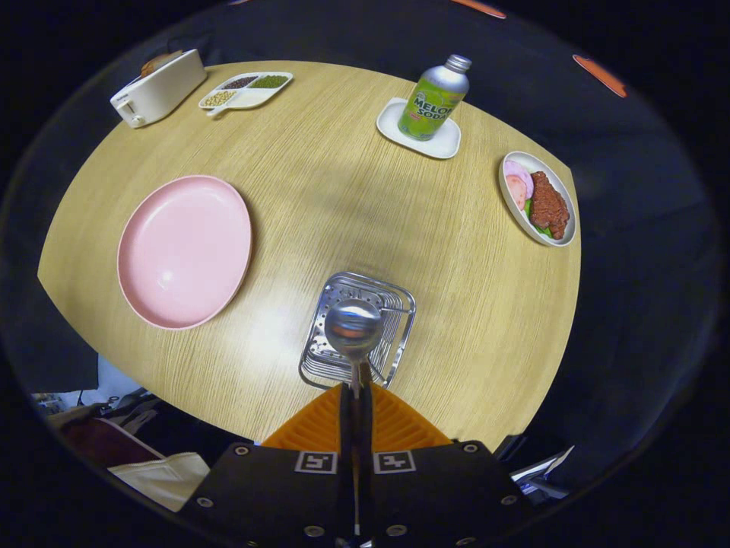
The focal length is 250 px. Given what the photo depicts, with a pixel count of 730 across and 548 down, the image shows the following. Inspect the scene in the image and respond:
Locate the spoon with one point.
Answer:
(353, 329)

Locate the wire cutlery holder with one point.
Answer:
(396, 304)

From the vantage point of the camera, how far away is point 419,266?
299mm

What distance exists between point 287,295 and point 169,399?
240mm

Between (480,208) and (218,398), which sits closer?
(218,398)

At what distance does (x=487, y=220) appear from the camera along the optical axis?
32.9 centimetres

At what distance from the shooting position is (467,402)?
0.917 ft

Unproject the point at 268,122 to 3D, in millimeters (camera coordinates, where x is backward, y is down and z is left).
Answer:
(-294, -268, 145)

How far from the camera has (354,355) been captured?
0.536ft

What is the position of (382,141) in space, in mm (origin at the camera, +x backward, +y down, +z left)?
(-319, -223, -27)

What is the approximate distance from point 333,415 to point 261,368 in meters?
0.184

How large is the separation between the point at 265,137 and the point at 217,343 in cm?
32.5

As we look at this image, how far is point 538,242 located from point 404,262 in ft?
0.837

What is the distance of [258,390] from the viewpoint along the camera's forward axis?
0.782ft

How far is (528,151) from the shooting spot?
38.6cm

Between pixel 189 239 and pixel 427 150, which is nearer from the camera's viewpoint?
pixel 189 239

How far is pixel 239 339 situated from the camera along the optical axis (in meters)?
0.246

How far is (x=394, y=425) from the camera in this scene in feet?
0.293
